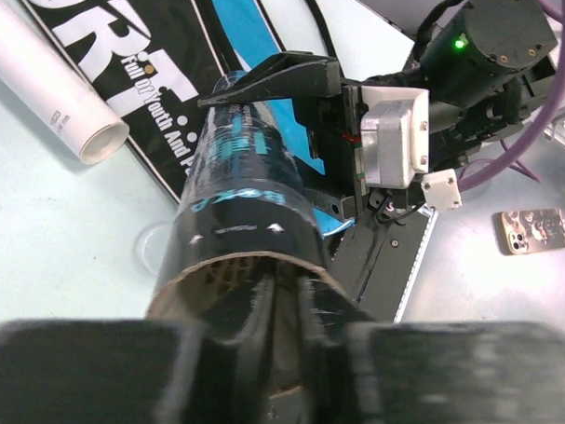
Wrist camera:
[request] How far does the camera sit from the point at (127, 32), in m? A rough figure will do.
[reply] 0.48
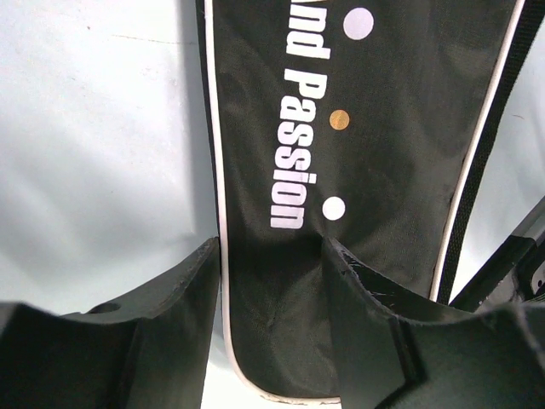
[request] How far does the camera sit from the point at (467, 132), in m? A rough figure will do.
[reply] 0.15
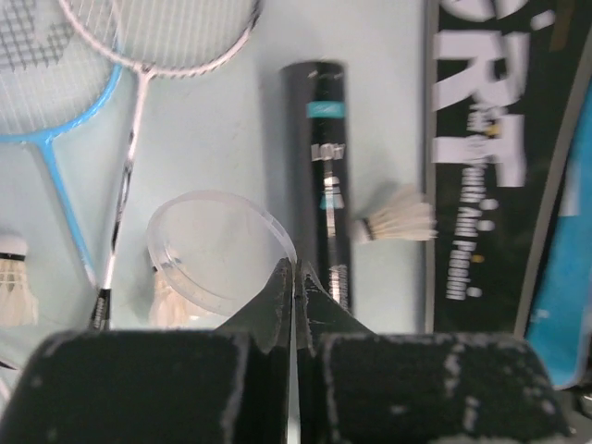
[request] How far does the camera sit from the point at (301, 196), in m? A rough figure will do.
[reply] 0.34
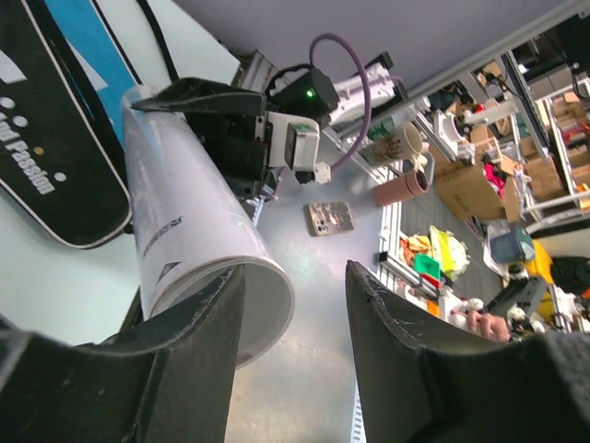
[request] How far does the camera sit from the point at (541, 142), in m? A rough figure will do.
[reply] 0.91
